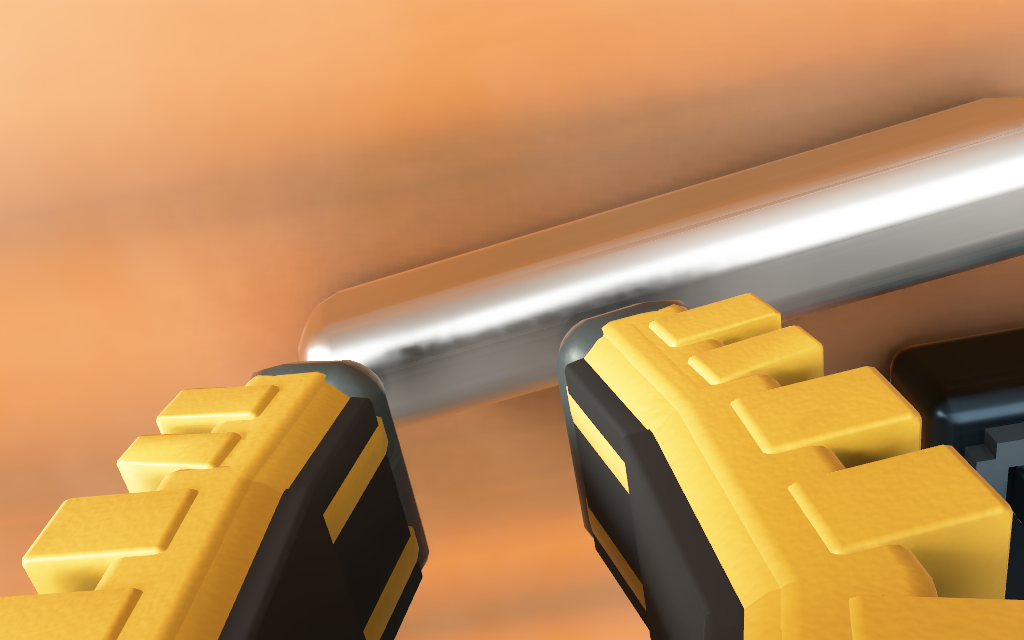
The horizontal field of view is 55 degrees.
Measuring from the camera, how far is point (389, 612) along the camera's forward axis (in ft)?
0.379

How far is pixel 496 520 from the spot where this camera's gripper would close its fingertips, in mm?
74

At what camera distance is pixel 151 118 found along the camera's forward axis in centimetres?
14.8

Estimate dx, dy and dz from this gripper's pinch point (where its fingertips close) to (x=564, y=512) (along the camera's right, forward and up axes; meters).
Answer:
(0.013, 0.071, -0.017)

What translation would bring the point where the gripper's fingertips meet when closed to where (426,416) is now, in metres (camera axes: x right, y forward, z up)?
(-0.011, 0.035, 0.005)

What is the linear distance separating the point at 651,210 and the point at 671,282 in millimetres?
13

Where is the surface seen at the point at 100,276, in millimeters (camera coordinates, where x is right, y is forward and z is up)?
(-68, 160, 7)

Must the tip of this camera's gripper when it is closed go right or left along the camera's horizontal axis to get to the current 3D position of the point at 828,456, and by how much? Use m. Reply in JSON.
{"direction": "right", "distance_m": 0.030}

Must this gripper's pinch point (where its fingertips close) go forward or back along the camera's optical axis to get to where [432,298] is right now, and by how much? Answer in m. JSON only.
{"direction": "forward", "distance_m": 0.029}

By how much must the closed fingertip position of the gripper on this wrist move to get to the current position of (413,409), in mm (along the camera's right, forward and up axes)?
(-12, 33, 7)

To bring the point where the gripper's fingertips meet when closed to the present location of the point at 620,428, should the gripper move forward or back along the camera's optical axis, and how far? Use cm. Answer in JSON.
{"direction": "back", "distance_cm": 1.8}

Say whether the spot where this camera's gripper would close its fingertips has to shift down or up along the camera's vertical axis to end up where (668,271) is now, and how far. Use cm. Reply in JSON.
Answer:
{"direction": "up", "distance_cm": 2.7}

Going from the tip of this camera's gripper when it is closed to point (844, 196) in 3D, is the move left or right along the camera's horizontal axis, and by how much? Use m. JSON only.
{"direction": "right", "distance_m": 0.049}

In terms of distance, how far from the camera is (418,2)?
14.2cm

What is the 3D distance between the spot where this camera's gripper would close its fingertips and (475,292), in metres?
0.037

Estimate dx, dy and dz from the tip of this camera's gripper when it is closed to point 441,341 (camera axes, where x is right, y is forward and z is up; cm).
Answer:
(-0.8, 2.7, 1.7)

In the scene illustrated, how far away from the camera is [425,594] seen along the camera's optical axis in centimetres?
19.7

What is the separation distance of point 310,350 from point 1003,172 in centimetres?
10.2

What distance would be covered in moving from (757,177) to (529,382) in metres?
0.046

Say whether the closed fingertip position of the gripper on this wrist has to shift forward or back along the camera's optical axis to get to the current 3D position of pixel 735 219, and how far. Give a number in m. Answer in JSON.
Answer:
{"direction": "forward", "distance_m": 0.023}
